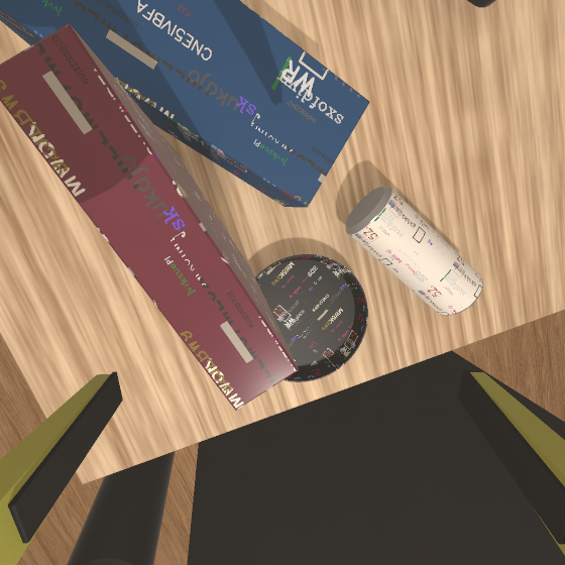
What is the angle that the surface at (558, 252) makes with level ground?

0°.

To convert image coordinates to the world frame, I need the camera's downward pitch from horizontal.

74°.

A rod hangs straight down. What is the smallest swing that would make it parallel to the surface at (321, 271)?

90°.

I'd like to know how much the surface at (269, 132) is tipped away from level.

0°.

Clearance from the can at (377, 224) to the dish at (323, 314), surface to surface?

24 millimetres.

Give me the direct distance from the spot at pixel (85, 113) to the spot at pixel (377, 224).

231 millimetres.

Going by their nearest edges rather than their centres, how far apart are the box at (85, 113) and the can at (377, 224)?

91 millimetres.

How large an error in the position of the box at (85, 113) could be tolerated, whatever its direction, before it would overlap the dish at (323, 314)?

5 millimetres.

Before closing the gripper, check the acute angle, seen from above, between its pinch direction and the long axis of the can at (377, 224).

40°.

